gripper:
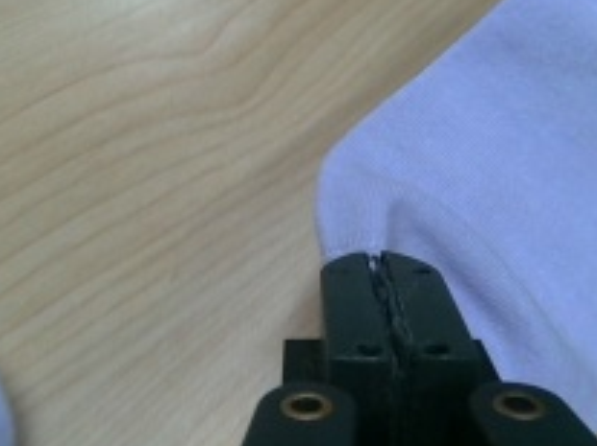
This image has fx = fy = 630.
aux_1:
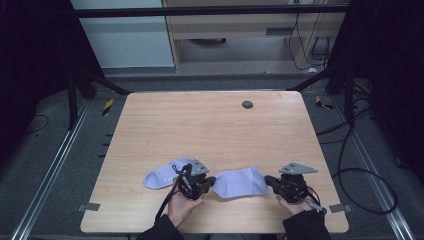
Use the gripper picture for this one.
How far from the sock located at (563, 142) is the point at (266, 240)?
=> I get 3.4 inches.
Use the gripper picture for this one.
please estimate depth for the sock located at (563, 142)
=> About 6.7 inches from the camera.
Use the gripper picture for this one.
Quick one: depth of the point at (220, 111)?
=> Around 7.7 inches.
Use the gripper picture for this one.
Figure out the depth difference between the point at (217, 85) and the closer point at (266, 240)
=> It's 1.1 inches deeper.
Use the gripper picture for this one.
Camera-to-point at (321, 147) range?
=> About 7.5 inches.
